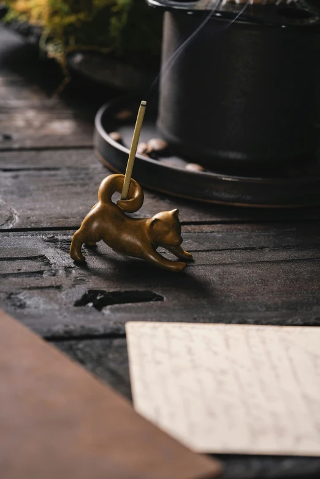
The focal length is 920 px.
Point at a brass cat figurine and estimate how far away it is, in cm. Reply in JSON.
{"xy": [130, 228], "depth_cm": 33.5}
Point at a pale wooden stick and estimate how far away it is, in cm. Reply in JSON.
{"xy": [133, 150], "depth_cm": 33.4}
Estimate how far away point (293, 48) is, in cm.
39.0
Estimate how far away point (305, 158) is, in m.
0.423
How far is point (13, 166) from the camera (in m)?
0.436
